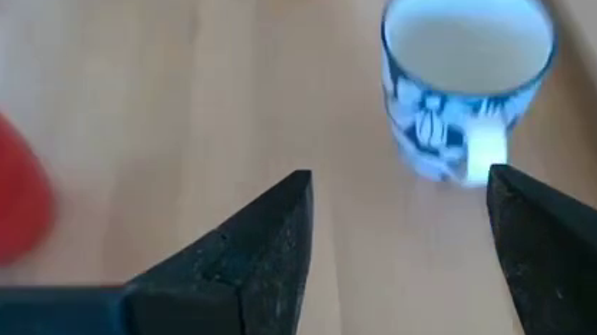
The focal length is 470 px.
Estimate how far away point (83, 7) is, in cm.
40.1
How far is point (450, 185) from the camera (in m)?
0.297
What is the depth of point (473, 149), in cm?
23.4
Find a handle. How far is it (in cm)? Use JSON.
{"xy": [487, 138], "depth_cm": 22.9}
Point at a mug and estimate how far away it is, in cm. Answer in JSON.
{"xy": [468, 35], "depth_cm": 25.6}
